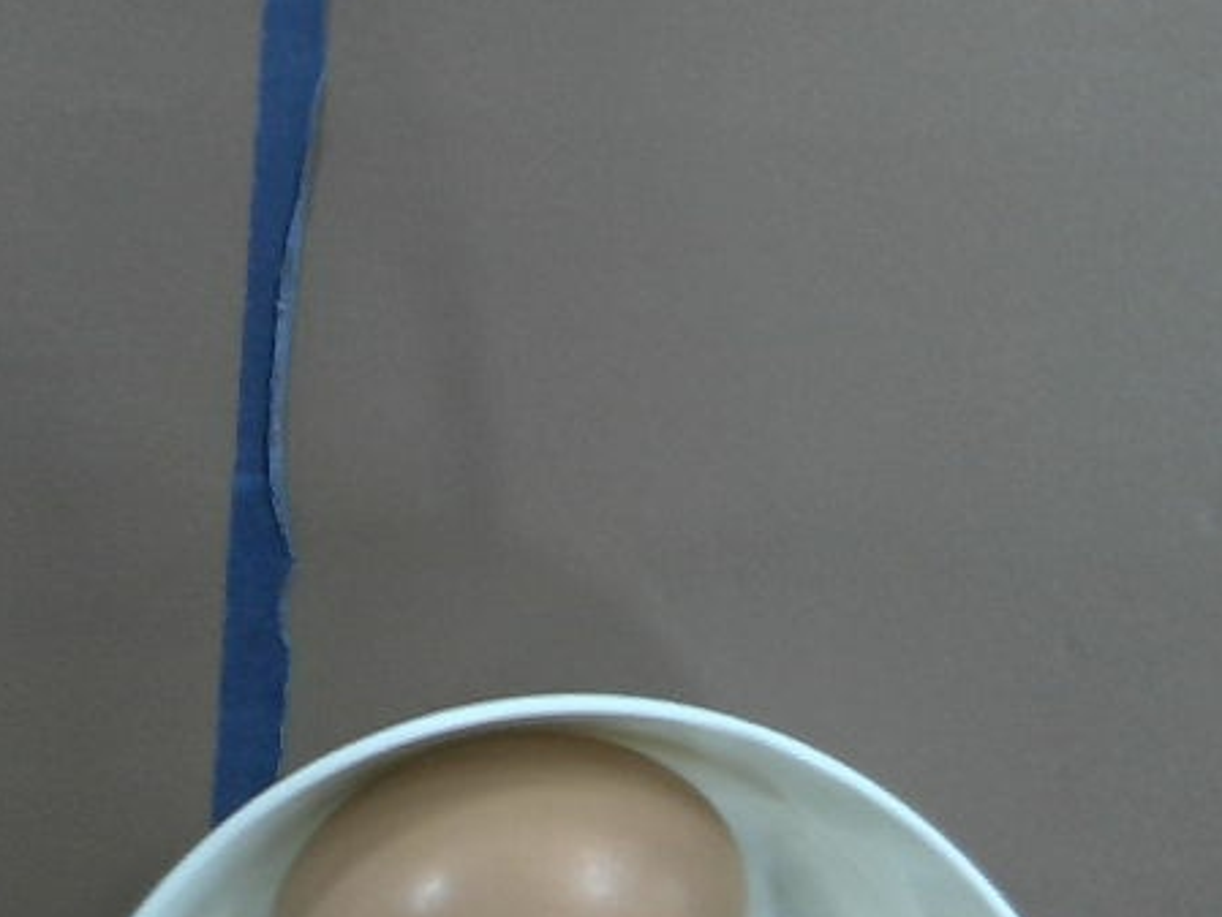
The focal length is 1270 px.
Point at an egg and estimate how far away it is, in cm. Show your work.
Pixel: (515, 880)
Endpoints: (284, 880), (744, 880)
Span in pixels = 744 - 284 = 460 px
Actual span ≈ 5.6 cm
Distance from the camera = focal length * actual span / span in pixels = 1270 * 5.6 / 460 = 15.5 cm
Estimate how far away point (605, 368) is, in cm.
19.2
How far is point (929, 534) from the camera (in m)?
0.191
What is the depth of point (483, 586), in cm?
18.9
